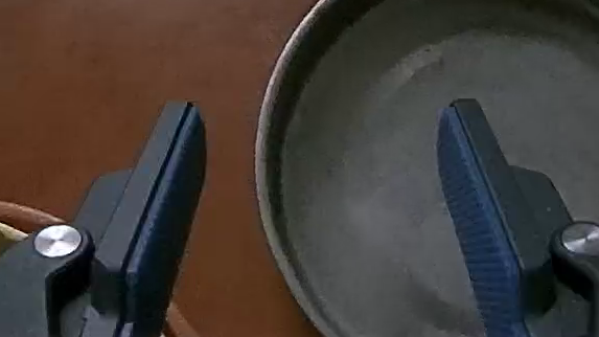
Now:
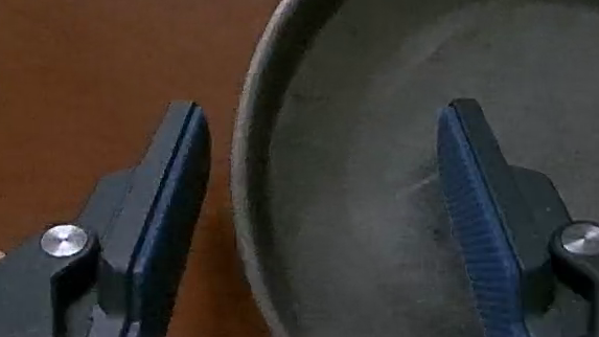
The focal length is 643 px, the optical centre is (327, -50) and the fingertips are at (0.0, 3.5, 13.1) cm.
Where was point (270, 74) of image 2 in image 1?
[280, 92]
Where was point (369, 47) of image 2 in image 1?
[360, 74]
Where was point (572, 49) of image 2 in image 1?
[523, 74]
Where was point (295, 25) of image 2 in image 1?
[300, 57]
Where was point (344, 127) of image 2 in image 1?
[339, 136]
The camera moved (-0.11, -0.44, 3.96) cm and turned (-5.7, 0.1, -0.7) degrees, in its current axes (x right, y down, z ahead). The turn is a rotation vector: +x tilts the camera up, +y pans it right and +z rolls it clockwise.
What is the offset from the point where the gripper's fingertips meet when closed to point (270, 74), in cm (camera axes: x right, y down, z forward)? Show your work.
Same point in image 1: (280, 92)
Lens distortion: small
Corrected for the turn = (280, 92) rotated by (5.7, -0.1, 0.7) degrees = (278, 26)
Parallax in y = 26 - 74 = -48 px
Pixels from centre = 26 - (-50) = 76 px
Depth = (focal length * move down - pixels from centre * move ahead) / parallax = (643 * (-0.44) - 76 * 3.96) / (-48) = (-282.92 - 300.96) / (-48) = -583.88 / (-48) = 12.2 cm
Right of the camera = (x - centre x) * depth / focal length = (270 - 327) * 12.2 / 643 = -1.1 cm
Down from the camera = (y - centre y) * depth / focal length = (74 - (-50)) * 12.2 / 643 = 2.4 cm
Offset = (right, down, depth) - fingertips = (-1.1, 2.4, 12.2) - (0.0, 3.5, 13.1) = (-1.1, -1.1, -0.9) cm
Would the fingertips close on that exact spot? maybe
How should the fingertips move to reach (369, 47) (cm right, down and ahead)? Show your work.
Same point in image 1: (360, 74)
Lens distortion: small
Corrected for the turn = (360, 74) rotated by (5.7, -0.1, 0.7) degrees = (357, 9)
Parallax in y = 9 - 47 = -38 px
Pixels from centre = 9 - (-50) = 59 px
Depth = (focal length * move down - pixels from centre * move ahead) / parallax = (643 * (-0.44) - 59 * 3.96) / (-38) = (-282.92 - 233.64) / (-38) = -516.56 / (-38) = 13.6 cm
Right of the camera = (x - centre x) * depth / focal length = (369 - 327) * 13.6 / 643 = 0.9 cm
Down from the camera = (y - centre y) * depth / focal length = (47 - (-50)) * 13.6 / 643 = 2.1 cm
Offset = (right, down, depth) - fingertips = (0.9, 2.1, 13.6) - (0.0, 3.5, 13.1) = (0.9, -1.4, 0.5) cm
Would the fingertips close on that exact spot? maybe
